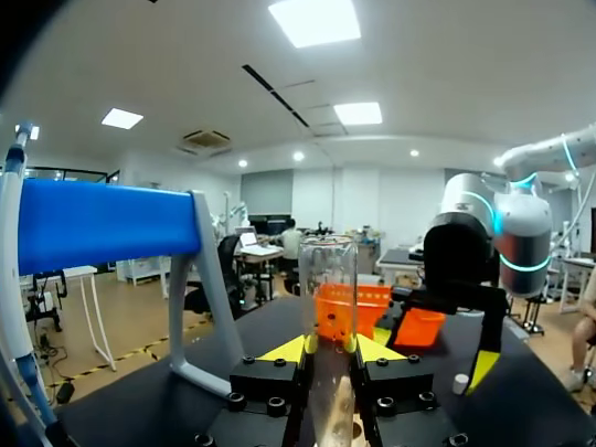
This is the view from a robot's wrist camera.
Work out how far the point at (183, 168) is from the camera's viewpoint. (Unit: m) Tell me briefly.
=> The point at (183, 168) sits 4.77 meters from the camera.
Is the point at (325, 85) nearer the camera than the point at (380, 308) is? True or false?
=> false
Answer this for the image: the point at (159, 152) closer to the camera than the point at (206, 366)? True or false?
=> false
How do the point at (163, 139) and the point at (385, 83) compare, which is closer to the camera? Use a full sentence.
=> Between the point at (163, 139) and the point at (385, 83), the one closer to the camera is the point at (385, 83).
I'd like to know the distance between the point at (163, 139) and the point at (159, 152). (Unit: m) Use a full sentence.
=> A straight line from the point at (163, 139) to the point at (159, 152) would be 0.74 meters long.
